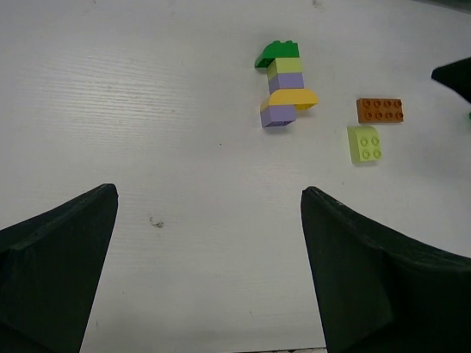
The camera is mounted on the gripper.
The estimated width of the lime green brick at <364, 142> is 4 cm.
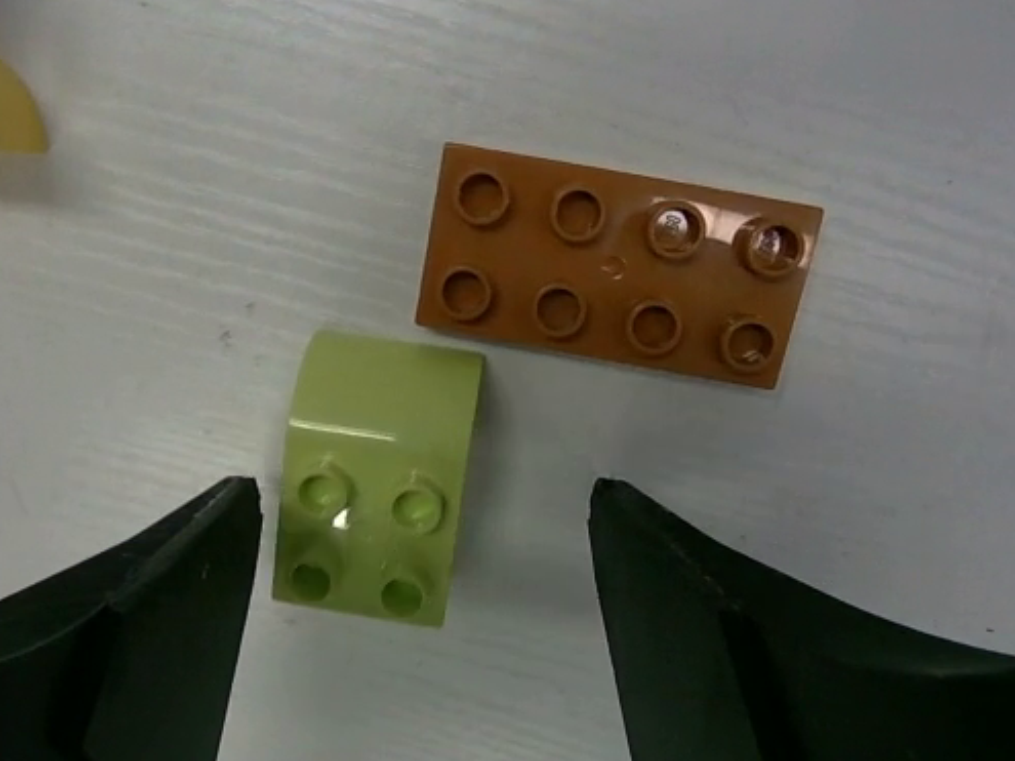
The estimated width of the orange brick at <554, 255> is 3 cm.
